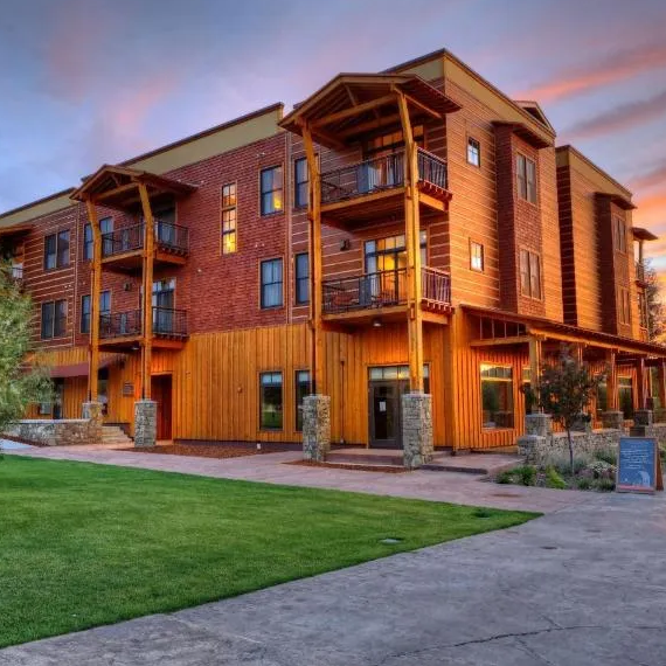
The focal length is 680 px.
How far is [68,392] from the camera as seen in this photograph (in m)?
32.1

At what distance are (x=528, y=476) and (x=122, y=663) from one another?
11.6 meters

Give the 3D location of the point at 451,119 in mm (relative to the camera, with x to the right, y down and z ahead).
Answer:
(3607, -6486, 20693)

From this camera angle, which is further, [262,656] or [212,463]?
[212,463]

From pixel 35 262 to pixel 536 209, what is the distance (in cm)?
2479

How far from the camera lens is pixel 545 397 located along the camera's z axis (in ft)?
52.2

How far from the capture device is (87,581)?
241 inches

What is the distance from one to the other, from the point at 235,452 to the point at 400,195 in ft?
31.9

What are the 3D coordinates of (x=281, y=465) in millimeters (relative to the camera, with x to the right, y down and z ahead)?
(-1398, 3564, 18374)

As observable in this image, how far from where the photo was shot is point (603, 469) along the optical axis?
1530 cm

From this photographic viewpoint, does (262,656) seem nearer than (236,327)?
Yes

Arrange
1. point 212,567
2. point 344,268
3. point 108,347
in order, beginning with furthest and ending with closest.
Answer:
point 108,347, point 344,268, point 212,567

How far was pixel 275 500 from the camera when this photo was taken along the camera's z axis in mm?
11555

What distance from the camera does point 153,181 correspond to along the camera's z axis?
2592cm

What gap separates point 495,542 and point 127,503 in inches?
234

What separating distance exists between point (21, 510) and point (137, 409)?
1528 centimetres

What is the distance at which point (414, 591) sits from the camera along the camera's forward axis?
5978mm

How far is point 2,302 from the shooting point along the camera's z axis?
1153 centimetres

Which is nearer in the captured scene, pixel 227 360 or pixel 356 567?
pixel 356 567

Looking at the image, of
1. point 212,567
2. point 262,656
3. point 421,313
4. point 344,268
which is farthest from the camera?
point 344,268

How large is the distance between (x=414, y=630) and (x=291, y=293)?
63.7 ft

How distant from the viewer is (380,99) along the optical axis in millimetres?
18624

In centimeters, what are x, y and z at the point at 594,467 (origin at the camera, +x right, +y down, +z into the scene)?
(591, 306, 1545)
